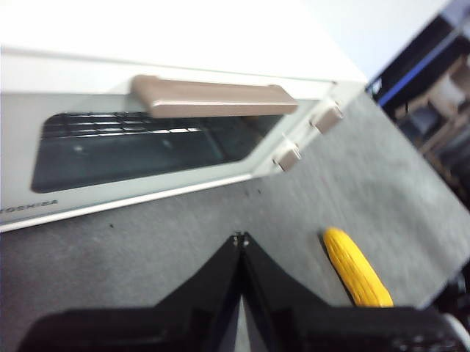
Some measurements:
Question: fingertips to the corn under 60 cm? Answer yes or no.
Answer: Yes

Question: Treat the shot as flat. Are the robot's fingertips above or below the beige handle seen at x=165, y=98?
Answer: Below

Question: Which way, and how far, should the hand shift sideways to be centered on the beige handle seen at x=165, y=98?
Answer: 4.4 cm left

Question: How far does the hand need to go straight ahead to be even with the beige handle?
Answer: 9.0 cm

